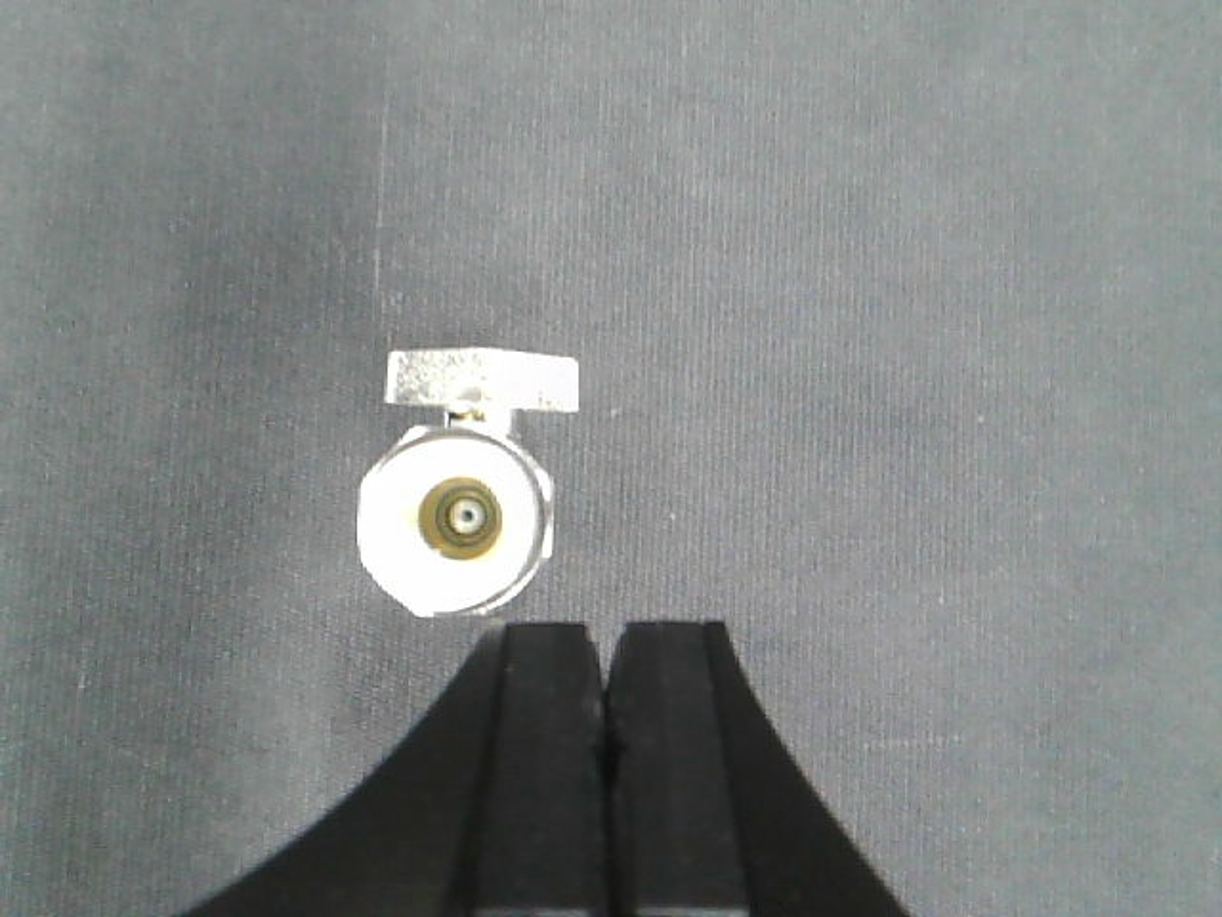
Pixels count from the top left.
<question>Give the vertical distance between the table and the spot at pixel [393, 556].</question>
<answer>0.079 meters</answer>
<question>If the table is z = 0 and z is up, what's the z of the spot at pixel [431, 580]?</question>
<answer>0.078 meters</answer>
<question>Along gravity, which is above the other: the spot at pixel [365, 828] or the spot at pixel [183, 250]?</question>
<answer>The spot at pixel [365, 828]</answer>
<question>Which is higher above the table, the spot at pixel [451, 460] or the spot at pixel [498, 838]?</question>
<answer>The spot at pixel [498, 838]</answer>
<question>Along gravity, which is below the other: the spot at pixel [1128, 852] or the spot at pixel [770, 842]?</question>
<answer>The spot at pixel [1128, 852]</answer>
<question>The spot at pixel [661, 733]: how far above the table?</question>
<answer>0.194 meters</answer>
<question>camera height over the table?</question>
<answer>0.279 meters</answer>
